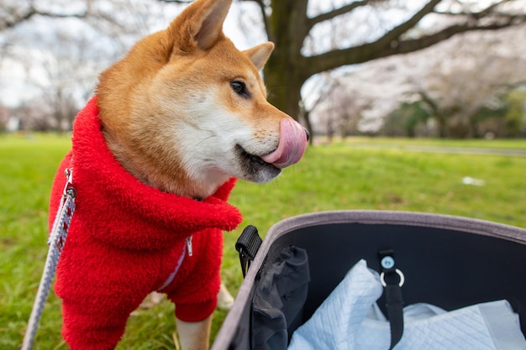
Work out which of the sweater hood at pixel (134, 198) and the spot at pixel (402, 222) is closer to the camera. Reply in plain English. Depth-wise, of the sweater hood at pixel (134, 198) and the spot at pixel (402, 222), the nearer is the sweater hood at pixel (134, 198).
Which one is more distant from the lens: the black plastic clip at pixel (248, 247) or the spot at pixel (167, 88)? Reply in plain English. Of the two, the black plastic clip at pixel (248, 247) and the spot at pixel (167, 88), the farther is the spot at pixel (167, 88).
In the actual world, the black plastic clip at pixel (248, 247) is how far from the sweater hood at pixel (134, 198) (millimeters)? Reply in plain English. In the real scene, the black plastic clip at pixel (248, 247) and the sweater hood at pixel (134, 198) are separated by 138 millimeters, point to point.
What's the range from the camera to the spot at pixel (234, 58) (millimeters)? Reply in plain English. Looking through the camera, the spot at pixel (234, 58) is about 533 millimeters away.
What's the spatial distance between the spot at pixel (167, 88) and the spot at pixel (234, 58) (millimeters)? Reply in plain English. From the spot at pixel (167, 88) to the spot at pixel (234, 58) it is 103 millimeters.
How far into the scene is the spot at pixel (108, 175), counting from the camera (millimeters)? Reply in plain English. Judging by eye, the spot at pixel (108, 175) is 448 millimeters from the camera.
